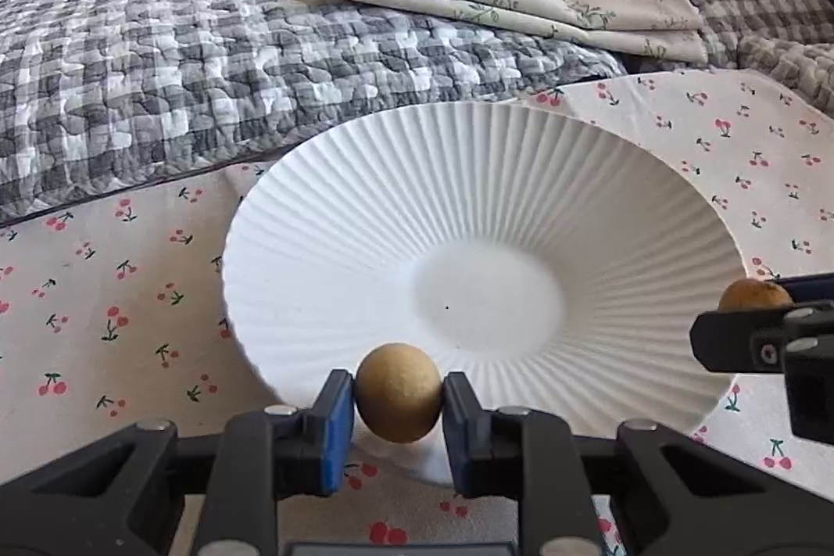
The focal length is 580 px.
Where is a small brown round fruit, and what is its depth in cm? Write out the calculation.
Position in the image: (395, 383)
Edges: (398, 343), (398, 443)
Size in pixels = 443 - 343 = 100 px
Real size ≈ 2.5 cm
Depth = focal length * real size / size in pixels = 580 * 2.5 / 100 = 14.5 cm
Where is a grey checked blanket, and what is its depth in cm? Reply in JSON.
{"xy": [69, 80], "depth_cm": 31.2}
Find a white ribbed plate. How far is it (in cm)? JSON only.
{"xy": [552, 263], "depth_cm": 26.7}
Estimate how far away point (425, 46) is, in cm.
36.8
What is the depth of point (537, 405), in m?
0.195
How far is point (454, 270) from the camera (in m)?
0.266
